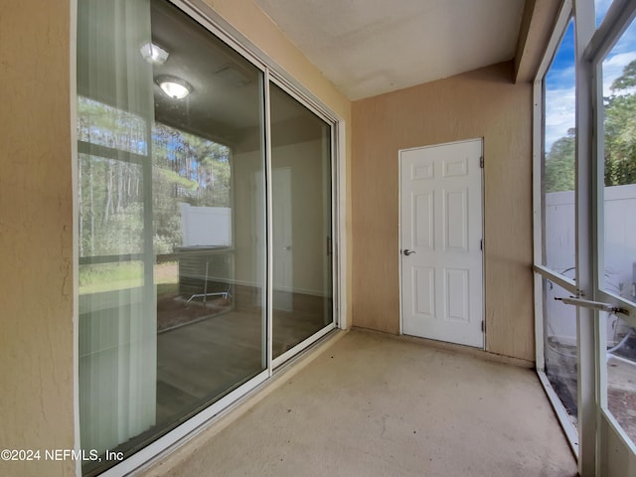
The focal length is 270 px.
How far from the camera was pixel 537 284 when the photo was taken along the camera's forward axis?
2.29 meters

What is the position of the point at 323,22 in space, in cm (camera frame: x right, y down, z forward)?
(4, -162, 200)

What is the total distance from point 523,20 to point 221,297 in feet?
9.36

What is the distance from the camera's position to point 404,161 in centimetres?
288

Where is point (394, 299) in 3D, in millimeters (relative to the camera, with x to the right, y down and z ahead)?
(847, 681, 2975)

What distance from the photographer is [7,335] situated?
2.80ft

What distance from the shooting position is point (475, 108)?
2.54m

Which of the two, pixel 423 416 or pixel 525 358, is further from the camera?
pixel 525 358

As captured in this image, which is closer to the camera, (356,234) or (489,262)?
(489,262)

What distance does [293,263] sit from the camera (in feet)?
8.36

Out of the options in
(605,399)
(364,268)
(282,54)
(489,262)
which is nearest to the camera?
(605,399)

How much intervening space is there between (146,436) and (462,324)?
2.63 meters

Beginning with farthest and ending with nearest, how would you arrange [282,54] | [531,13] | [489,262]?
[489,262], [282,54], [531,13]

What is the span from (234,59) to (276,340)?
213 centimetres

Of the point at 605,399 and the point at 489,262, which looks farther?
the point at 489,262

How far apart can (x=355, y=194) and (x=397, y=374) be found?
6.33 ft

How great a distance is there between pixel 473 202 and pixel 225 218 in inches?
89.1

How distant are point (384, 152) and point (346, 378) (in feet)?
7.58

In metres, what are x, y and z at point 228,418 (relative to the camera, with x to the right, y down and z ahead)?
(-0.56, 1.11, 1.65)

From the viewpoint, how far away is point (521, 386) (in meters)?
2.04

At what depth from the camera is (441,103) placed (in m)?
2.69

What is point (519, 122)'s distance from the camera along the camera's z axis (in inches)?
93.5

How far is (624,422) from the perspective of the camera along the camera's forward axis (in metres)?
1.12
